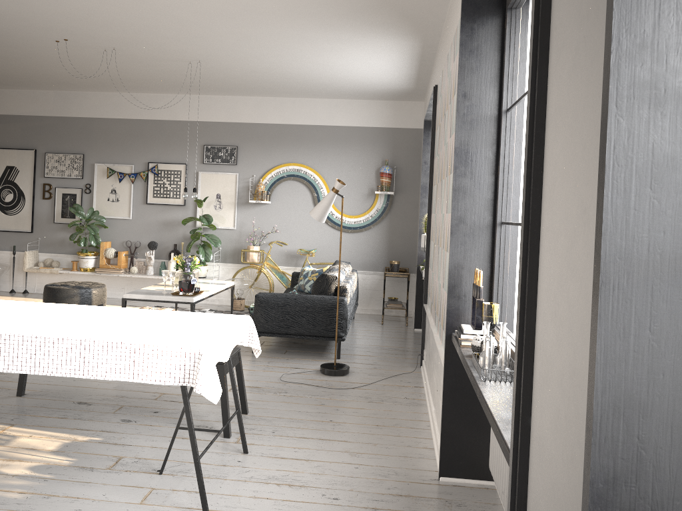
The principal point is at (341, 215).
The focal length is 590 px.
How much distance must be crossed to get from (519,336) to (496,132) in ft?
6.35

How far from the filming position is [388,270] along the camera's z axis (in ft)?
26.0

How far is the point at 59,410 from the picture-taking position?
155 inches

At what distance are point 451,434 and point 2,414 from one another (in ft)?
9.40

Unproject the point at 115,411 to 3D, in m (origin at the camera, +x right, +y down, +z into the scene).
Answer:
(-1.52, 1.32, 3.97)

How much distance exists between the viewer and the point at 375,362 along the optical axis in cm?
557

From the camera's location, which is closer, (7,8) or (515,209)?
(515,209)

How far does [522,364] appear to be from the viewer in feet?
4.52

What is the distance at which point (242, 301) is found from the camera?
796 centimetres

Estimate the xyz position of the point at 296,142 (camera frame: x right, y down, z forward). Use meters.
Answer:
(-0.64, -1.04, 8.36)

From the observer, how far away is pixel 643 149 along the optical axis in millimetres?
851

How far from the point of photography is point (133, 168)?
856 centimetres

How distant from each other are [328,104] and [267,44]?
2.66 m

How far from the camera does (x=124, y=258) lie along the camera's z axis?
8422mm

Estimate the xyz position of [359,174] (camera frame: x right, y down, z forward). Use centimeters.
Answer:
(27, -57, 828)

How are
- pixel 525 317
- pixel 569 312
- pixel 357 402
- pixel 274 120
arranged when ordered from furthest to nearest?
pixel 274 120, pixel 357 402, pixel 525 317, pixel 569 312

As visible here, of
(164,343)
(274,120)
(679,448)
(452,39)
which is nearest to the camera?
(679,448)

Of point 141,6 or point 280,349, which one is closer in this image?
point 141,6

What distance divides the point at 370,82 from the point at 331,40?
5.73ft

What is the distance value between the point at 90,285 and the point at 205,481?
197 inches

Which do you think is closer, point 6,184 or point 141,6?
point 141,6

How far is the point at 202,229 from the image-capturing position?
334 inches

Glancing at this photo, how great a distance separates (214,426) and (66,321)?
1.26 m
